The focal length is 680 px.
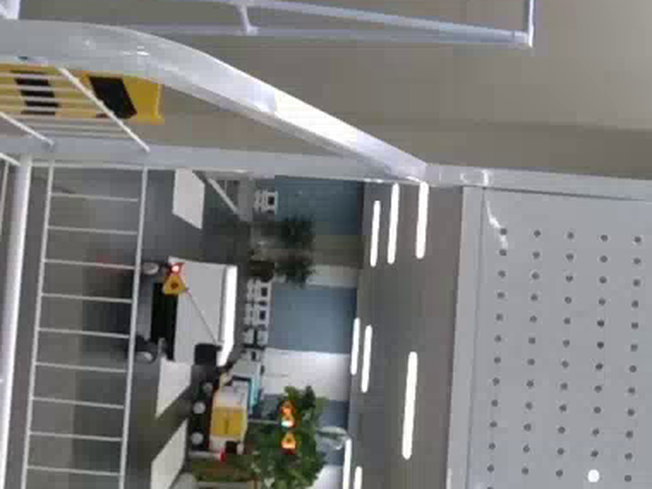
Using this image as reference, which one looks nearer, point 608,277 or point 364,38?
point 608,277

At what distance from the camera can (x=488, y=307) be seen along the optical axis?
0.521 metres

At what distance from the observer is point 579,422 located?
52.2 cm

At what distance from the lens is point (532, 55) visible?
1.572m

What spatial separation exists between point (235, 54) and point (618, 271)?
3.906 feet

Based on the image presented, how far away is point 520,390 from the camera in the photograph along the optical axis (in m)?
0.519

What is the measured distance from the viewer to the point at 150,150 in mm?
510

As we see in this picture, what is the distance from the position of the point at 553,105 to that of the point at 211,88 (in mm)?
1404

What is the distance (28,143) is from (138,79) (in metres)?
1.074

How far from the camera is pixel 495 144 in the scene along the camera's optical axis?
174.3 centimetres

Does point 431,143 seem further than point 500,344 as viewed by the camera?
Yes

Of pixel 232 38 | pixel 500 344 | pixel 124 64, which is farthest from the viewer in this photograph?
pixel 232 38

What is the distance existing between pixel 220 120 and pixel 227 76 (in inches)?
51.37

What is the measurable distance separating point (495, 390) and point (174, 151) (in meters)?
0.302

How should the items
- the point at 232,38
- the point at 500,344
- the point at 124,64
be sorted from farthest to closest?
1. the point at 232,38
2. the point at 500,344
3. the point at 124,64

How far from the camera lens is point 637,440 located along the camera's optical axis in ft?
1.723

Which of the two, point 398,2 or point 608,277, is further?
point 398,2

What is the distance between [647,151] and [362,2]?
2.612ft

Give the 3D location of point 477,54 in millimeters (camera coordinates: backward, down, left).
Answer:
(-1566, -431, -338)

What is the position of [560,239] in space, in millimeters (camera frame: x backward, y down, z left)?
(-527, -4, -174)

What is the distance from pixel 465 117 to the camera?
1.553 m

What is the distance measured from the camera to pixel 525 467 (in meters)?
0.517

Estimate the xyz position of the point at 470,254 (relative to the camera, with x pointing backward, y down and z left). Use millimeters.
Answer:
(-522, 8, -107)
